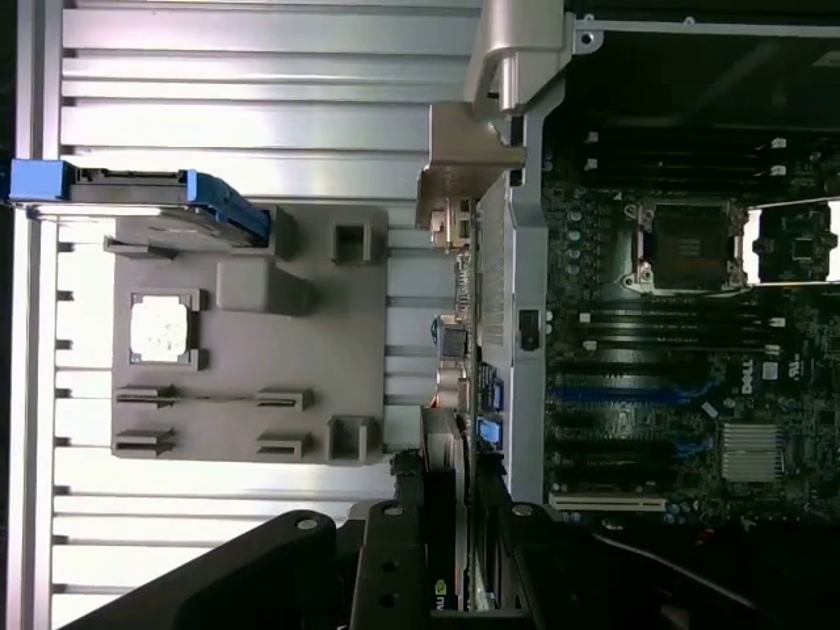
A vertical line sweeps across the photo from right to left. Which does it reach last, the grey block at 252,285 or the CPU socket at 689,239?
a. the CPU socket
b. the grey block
b. the grey block
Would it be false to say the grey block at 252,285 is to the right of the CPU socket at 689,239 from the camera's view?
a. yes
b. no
a. yes
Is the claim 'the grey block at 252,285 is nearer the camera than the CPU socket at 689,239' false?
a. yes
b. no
b. no
